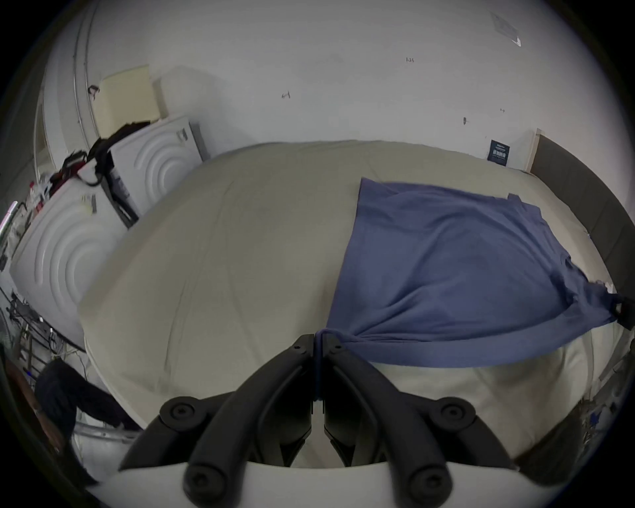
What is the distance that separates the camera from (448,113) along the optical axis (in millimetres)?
647

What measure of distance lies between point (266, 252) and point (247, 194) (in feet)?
0.791

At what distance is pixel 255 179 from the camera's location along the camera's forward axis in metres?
0.521

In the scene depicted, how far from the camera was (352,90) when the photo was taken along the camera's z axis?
689 mm

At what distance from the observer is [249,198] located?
1.449ft

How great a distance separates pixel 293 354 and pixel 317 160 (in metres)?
0.627

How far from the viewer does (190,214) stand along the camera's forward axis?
43.5 cm

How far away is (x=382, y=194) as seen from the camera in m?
0.375

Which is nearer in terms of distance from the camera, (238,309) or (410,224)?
(238,309)

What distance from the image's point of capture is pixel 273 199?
423mm

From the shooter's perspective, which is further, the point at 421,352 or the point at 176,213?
the point at 176,213

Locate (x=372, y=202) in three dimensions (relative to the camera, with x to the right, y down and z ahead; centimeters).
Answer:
(10.9, -10.3, 35.5)

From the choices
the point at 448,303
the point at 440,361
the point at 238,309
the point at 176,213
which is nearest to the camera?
the point at 440,361

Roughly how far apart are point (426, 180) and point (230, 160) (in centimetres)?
80.0

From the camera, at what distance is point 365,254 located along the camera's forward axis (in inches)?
10.98

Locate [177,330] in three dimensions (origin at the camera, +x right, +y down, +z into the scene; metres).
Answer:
(-0.208, 0.113, 0.214)

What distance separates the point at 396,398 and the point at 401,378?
140 mm

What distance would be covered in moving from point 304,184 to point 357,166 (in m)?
0.185

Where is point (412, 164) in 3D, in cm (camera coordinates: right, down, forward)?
(31.5, -30.0, 53.0)

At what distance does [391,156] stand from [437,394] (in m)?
0.692

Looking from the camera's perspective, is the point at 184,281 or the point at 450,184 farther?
the point at 450,184

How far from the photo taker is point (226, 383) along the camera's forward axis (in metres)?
0.167

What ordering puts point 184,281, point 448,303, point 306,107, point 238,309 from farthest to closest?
point 306,107
point 184,281
point 238,309
point 448,303
